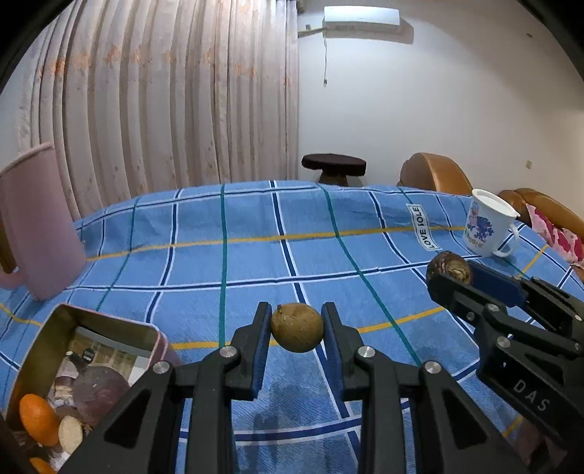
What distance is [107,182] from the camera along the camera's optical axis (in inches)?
27.14

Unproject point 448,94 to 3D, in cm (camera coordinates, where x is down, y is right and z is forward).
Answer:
(-165.3, 163.1, 150.2)

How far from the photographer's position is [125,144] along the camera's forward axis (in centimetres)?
71.2

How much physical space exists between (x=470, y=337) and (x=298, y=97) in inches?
101.79

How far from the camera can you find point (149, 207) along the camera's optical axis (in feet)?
0.98

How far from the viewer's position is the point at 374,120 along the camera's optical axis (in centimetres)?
201.3

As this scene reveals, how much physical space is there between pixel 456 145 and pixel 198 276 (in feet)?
8.84

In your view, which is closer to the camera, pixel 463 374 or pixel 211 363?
pixel 211 363

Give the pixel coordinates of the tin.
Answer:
(91, 328)

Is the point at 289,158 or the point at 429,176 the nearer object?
the point at 429,176

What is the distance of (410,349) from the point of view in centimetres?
16.4

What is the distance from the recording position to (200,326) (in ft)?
0.60

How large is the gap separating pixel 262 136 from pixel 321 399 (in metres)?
2.03

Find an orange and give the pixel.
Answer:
(38, 419)

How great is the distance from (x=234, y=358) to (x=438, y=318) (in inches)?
8.22

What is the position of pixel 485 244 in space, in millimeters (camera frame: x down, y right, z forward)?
(-12, 329, 280)

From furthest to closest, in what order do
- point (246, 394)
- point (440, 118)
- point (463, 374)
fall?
1. point (440, 118)
2. point (463, 374)
3. point (246, 394)

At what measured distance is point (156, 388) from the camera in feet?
0.17

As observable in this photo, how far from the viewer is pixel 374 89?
71.30 inches
